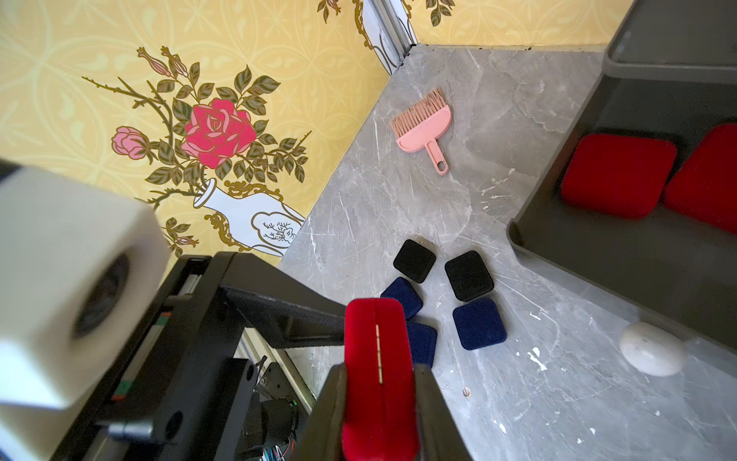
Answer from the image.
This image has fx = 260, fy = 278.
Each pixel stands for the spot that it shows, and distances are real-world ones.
Question: Length of the straight line joining the point at <298, 398> and the point at <193, 178>?
Answer: 43.3 cm

Question: So how far away from us is the point at <588, 414> in this picture?
Answer: 28.2 cm

Question: The point at <193, 178> — depth?
Answer: 49.6 cm

